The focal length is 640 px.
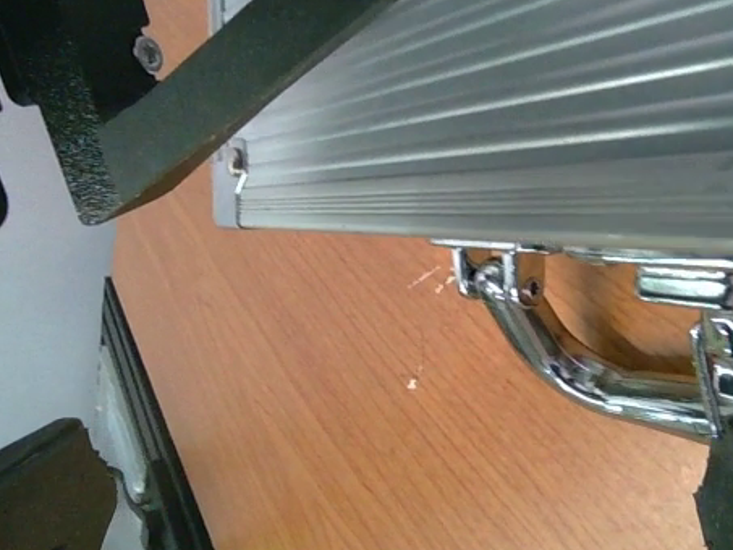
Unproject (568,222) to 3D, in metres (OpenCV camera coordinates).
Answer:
(0.022, -0.006, 0.068)

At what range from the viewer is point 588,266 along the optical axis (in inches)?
5.40

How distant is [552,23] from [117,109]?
69mm

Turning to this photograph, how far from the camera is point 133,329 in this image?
51.6 centimetres

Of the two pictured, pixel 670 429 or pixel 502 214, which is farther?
pixel 670 429

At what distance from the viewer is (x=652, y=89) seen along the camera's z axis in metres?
0.061

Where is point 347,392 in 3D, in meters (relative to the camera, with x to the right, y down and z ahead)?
(-0.007, 0.042, 0.233)

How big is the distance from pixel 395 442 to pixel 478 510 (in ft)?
0.131

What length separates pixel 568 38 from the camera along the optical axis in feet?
0.222

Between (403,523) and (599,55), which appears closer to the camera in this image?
(599,55)

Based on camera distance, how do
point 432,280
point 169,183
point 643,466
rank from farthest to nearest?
point 432,280, point 643,466, point 169,183

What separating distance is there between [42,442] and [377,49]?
0.071 metres

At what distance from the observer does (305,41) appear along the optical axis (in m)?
0.075

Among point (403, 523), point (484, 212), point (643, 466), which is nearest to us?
point (484, 212)

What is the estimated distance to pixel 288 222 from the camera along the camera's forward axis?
4.79 inches

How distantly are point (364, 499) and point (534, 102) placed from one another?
0.184 meters

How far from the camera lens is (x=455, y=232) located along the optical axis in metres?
0.084

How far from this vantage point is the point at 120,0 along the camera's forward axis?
0.341 feet

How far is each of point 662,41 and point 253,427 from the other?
282 millimetres

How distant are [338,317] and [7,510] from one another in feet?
0.536

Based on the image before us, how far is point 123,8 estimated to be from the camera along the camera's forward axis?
10.4cm

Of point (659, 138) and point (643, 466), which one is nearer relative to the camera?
point (659, 138)

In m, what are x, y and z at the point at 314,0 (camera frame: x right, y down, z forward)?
(-0.006, -0.032, 0.072)
